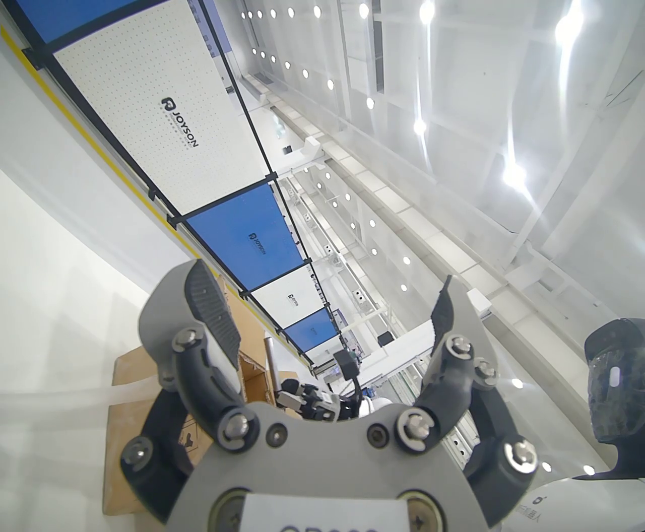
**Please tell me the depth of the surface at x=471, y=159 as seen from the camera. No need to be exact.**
About 13 feet.

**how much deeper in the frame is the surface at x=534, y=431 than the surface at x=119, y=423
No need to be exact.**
Depth difference is 13 feet.

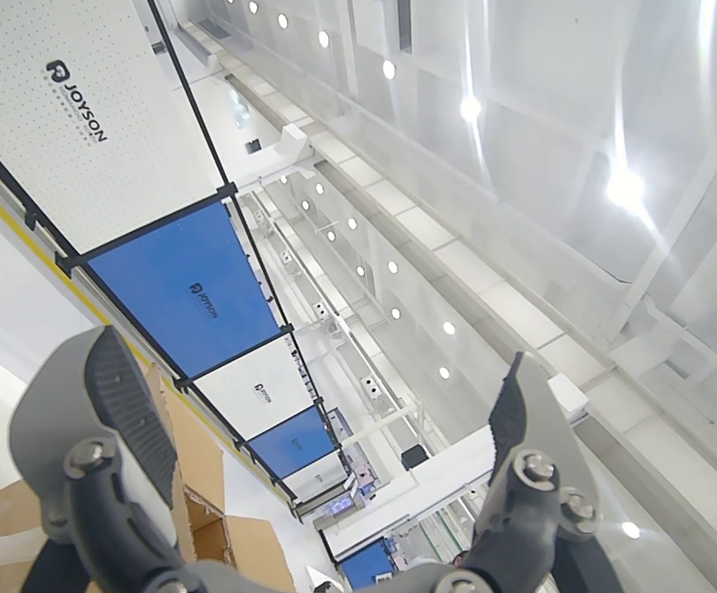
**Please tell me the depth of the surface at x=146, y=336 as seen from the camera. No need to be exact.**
About 9 feet.

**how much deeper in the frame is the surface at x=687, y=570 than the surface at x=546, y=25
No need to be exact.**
Depth difference is 2 feet.

